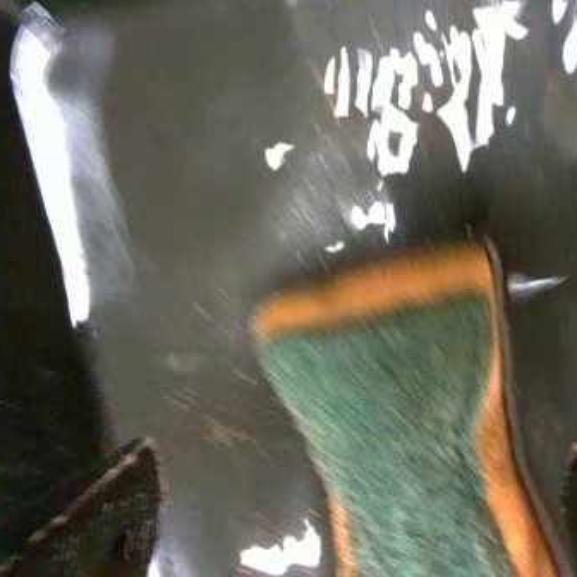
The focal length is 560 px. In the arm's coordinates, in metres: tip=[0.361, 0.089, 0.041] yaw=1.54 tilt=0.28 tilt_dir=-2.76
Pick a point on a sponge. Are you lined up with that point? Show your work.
Sponge: at (378, 337)
Spot straight below the gripper: (381, 375)
Error right in the picture ≈ 0.001 m
Error up in the picture ≈ 0.014 m
Picture right, in the arm's axes = (cos(yaw), sin(yaw)) = (cos(1.54), sin(1.54)) = (0.031, 1.000)
Picture up, in the arm's axes = (-sin(yaw), cos(yaw)) = (-1.000, 0.031)
Move = error right × picture right + error up × picture up = 0.001 × (0.031, 1.000) + 0.014 × (-1.000, 0.031) = (-0.014, 0.001) m
Goal = tip + move = (0.361, 0.089) + (-0.014, 0.001) = (0.347, 0.090) m
Length of the move = √((-0.014)² + 0.001²) = 0.014 m
Lined up (within 0.02 m)? 0.014 < 0.02, so yes
